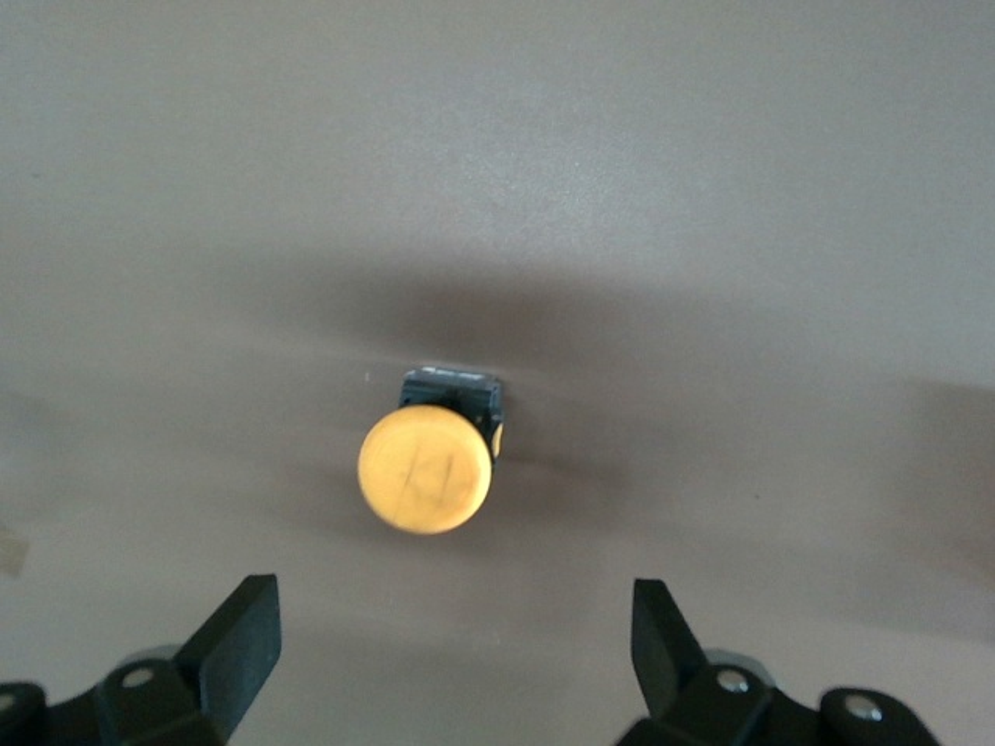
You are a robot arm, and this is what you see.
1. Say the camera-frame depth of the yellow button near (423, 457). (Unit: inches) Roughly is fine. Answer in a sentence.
The estimated depth of the yellow button near (423, 457) from the camera is 7 in.
